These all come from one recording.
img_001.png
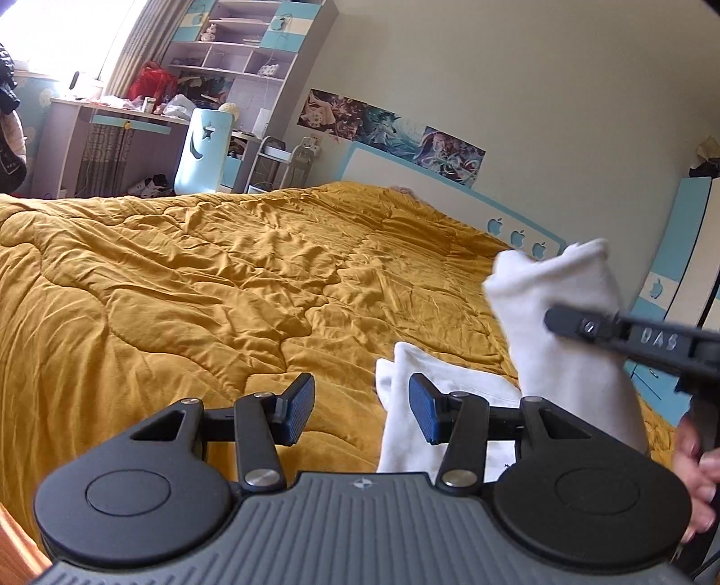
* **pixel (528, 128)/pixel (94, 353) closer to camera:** Pixel (94, 353)
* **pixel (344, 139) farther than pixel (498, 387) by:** 1.60 m
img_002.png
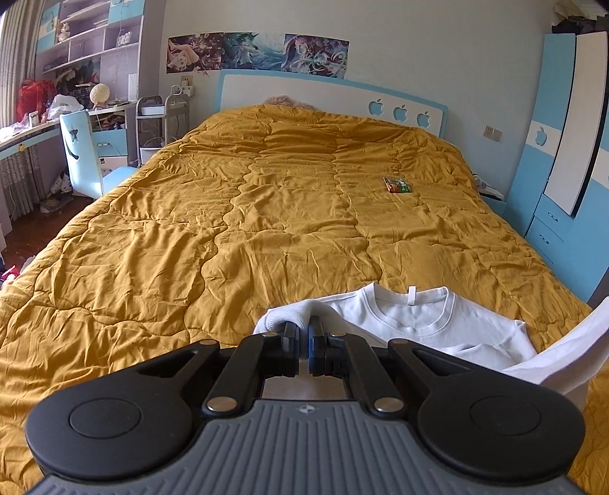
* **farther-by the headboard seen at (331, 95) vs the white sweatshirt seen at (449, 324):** 1.14 m
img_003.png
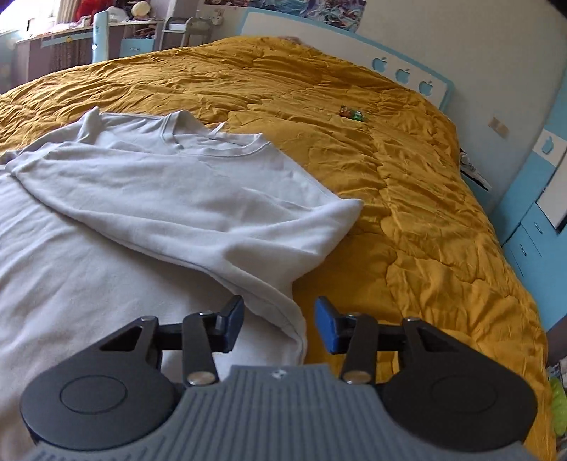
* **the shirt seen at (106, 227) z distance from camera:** 0.19 m
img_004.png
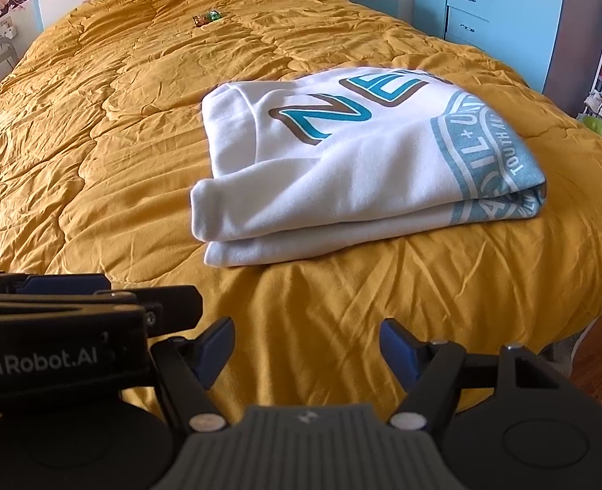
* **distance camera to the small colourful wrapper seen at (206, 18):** 0.99 m
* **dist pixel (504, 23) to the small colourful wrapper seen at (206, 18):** 1.33 m
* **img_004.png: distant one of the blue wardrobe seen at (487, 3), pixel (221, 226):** The blue wardrobe seen at (487, 3)
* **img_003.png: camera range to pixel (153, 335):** 0.08 m
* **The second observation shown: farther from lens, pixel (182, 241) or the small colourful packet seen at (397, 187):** The small colourful packet seen at (397, 187)
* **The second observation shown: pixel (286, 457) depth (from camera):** 0.04 m
